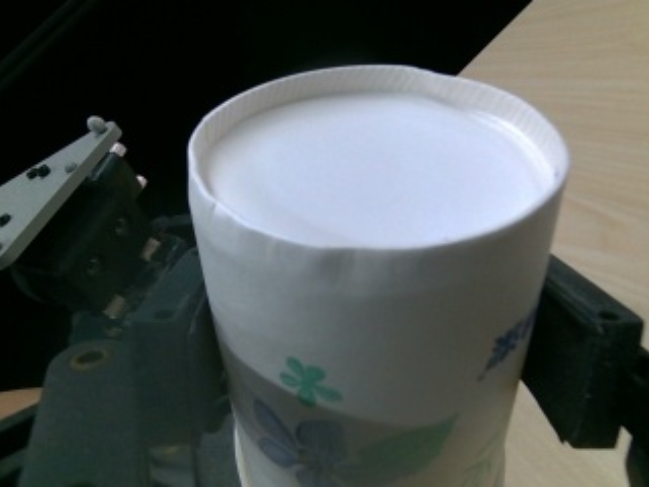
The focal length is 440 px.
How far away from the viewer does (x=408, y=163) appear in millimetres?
72

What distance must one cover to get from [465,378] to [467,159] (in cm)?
3.5

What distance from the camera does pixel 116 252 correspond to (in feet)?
0.544

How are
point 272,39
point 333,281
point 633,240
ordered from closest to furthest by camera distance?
1. point 333,281
2. point 633,240
3. point 272,39

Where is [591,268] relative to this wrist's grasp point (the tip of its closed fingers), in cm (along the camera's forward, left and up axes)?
(13.3, -14.0, -0.8)

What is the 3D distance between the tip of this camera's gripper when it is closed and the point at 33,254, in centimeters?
11.0

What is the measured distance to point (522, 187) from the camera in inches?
2.58

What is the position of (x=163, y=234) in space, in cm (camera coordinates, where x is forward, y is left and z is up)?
(18.7, 6.9, 0.4)

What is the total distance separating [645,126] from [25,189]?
34.5 centimetres

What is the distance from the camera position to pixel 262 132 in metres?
0.080

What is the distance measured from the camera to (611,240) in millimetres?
248

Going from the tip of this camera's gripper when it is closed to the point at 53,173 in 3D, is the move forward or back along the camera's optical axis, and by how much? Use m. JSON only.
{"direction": "forward", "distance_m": 0.036}

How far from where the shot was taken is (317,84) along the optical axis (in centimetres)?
8.9

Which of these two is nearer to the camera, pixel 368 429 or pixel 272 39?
pixel 368 429

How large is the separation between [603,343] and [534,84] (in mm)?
394

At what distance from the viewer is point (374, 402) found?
0.212 ft

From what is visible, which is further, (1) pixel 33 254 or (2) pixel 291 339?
(1) pixel 33 254

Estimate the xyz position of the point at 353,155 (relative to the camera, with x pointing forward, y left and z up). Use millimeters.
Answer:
(74, -5, 15)

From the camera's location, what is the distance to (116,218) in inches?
6.41

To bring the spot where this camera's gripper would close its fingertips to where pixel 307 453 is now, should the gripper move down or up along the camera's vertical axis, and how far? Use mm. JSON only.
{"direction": "down", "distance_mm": 28}

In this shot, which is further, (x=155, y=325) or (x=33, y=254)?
(x=33, y=254)

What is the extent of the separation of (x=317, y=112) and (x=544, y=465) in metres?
0.195

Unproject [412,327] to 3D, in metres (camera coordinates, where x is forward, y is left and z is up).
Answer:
(0.058, -0.012, -0.011)

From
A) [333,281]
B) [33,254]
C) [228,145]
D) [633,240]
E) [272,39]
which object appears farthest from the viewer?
[272,39]

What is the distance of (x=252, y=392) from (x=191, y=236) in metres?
0.126

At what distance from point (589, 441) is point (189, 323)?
7.1 centimetres

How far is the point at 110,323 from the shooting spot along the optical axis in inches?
6.65
